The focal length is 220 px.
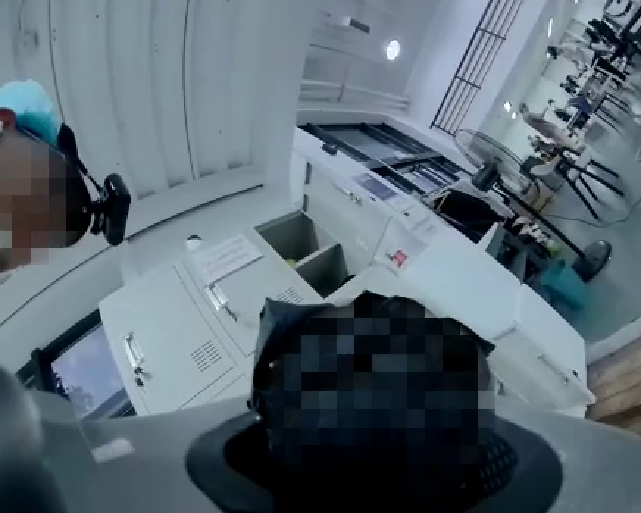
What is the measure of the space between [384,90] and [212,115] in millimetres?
4890

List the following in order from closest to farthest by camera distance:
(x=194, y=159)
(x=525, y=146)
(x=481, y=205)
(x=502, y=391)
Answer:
(x=502, y=391)
(x=194, y=159)
(x=481, y=205)
(x=525, y=146)

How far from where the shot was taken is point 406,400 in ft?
0.187

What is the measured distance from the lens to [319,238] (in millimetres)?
1045

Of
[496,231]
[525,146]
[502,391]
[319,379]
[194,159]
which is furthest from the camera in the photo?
[525,146]

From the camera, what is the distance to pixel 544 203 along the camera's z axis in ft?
8.625

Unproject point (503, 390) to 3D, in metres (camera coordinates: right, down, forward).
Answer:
(0.649, 0.490, 0.549)

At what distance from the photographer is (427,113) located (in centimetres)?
477.7

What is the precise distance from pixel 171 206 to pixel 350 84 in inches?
171.29

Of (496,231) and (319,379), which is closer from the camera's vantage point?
(319,379)

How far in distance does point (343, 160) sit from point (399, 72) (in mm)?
4096

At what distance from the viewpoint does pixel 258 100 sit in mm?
1426

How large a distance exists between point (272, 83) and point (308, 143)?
1341 millimetres

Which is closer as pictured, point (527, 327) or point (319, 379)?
point (319, 379)

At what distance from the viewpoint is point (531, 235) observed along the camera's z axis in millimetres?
1654

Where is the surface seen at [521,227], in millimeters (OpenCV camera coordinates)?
(2207, -391, 1867)

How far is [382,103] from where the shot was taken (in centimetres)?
473.7

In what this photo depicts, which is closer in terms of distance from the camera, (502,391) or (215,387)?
(215,387)

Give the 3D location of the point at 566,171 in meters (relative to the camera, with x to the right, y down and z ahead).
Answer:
(1.998, -0.807, 1.124)

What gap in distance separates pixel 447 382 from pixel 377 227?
0.680 m

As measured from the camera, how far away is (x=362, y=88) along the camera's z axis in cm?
420.7

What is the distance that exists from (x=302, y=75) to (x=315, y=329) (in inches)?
68.82

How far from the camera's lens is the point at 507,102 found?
3.331 metres
